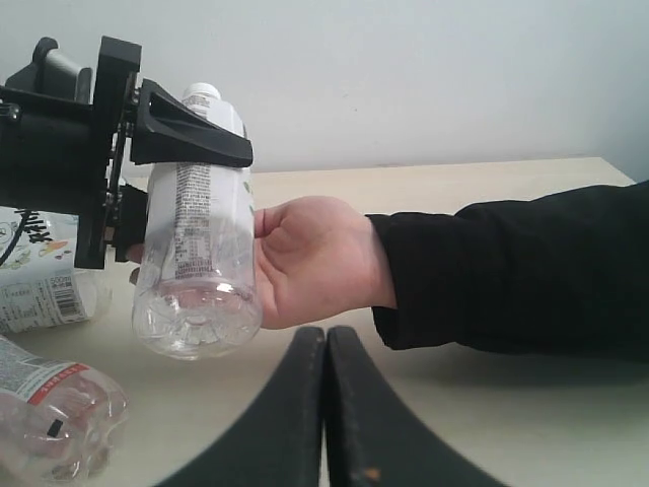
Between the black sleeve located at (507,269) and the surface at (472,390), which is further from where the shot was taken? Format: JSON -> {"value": "surface at (472,390)"}
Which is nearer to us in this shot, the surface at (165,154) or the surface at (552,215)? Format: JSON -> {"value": "surface at (165,154)"}
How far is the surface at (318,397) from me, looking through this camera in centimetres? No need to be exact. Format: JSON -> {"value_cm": 9}
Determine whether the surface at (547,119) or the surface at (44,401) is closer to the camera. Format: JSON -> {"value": "surface at (44,401)"}
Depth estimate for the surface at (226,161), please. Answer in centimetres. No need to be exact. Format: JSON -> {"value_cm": 26}
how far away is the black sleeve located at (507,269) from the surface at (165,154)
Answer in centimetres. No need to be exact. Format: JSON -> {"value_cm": 20}
